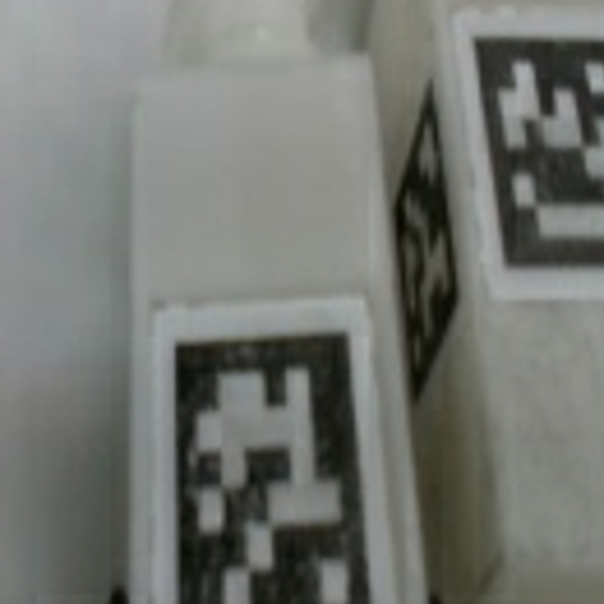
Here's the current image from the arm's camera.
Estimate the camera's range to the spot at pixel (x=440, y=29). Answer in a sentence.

The spot at pixel (x=440, y=29) appears at a camera distance of 3.9 inches.

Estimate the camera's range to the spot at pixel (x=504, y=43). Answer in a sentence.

The spot at pixel (x=504, y=43) appears at a camera distance of 3.9 inches.

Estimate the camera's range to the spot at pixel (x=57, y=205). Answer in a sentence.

The spot at pixel (x=57, y=205) appears at a camera distance of 4.7 inches.

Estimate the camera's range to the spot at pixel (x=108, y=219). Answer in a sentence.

The spot at pixel (x=108, y=219) appears at a camera distance of 4.7 inches.

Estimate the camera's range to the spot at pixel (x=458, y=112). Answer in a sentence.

The spot at pixel (x=458, y=112) appears at a camera distance of 3.7 inches.

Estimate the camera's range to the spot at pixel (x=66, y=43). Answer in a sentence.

The spot at pixel (x=66, y=43) appears at a camera distance of 5.0 inches.

